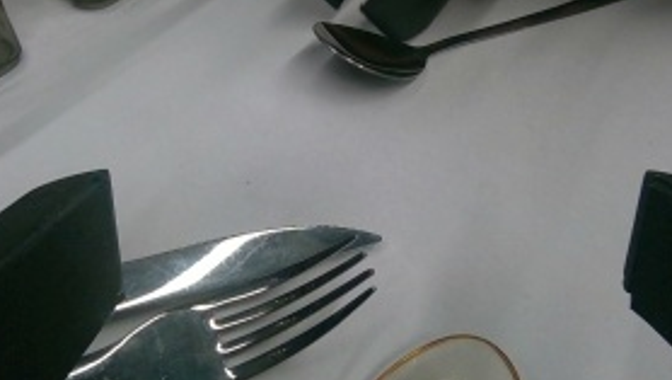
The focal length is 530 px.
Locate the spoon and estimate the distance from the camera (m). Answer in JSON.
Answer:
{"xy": [402, 59], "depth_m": 0.200}

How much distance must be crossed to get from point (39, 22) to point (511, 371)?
0.207m

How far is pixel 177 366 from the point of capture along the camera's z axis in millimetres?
128

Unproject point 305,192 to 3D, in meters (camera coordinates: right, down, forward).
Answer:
(-0.010, 0.001, 0.167)

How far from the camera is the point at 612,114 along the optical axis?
0.205 meters

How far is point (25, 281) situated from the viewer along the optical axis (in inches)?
2.54

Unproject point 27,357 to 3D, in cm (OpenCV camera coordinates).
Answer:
(-3.9, 2.1, 6.6)

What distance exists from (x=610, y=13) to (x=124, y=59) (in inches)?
8.72

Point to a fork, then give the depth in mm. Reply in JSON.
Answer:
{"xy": [223, 335], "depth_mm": 135}

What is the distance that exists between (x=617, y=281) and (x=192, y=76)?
15.8 cm

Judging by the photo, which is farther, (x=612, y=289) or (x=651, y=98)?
(x=651, y=98)

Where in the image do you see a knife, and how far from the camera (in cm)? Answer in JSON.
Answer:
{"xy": [235, 255], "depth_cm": 15.0}

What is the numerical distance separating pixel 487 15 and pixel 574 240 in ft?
0.385

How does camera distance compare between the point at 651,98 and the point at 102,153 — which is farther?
the point at 651,98

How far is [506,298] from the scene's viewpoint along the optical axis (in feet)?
0.501

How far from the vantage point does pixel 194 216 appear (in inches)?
6.19

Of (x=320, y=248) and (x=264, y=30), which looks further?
(x=264, y=30)

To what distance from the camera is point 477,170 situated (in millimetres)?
180

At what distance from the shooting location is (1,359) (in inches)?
2.40

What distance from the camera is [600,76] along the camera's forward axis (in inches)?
8.59
